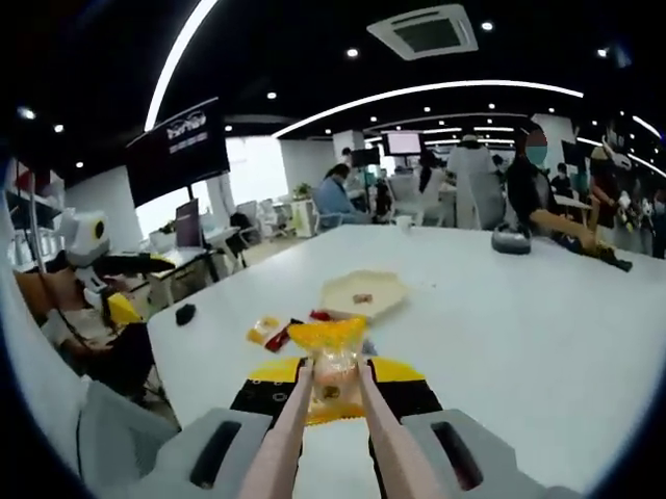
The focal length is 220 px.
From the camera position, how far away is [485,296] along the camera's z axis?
0.43m

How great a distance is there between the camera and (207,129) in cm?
68.5

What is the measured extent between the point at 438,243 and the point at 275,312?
654mm

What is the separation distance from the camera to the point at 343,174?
254.3cm

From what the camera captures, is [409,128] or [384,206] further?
[409,128]

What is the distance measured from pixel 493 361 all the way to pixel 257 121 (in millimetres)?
5281

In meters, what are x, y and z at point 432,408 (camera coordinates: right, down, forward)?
(0.033, 0.052, 0.058)

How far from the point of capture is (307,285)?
65.0cm

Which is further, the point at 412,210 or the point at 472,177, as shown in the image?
the point at 412,210

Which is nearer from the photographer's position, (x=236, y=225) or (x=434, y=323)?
(x=434, y=323)

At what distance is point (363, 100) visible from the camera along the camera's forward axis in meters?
3.41

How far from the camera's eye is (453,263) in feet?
2.05

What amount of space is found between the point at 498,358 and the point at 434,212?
2.18 m

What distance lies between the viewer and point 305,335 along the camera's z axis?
0.13 metres

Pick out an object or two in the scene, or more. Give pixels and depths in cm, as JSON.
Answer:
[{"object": "yellow snack packet", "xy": [331, 360], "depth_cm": 11.1}]

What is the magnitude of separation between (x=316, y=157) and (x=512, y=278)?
645.9 cm

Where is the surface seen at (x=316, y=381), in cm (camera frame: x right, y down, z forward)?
(-1.0, 6.4, 10.1)

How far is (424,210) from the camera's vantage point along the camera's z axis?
2.09 meters
